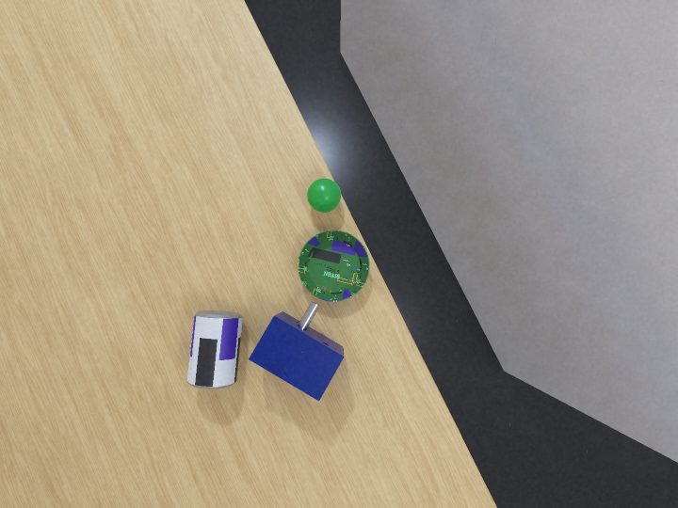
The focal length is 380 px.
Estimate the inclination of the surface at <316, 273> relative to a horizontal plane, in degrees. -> 0°
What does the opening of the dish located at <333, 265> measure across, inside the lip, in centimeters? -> 11.4 cm
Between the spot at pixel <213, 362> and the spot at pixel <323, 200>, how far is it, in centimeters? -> 29.7 cm
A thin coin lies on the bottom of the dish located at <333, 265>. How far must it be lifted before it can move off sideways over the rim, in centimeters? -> 2.6 cm
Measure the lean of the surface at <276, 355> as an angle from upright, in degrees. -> 90°
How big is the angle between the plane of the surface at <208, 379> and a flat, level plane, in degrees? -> 9°
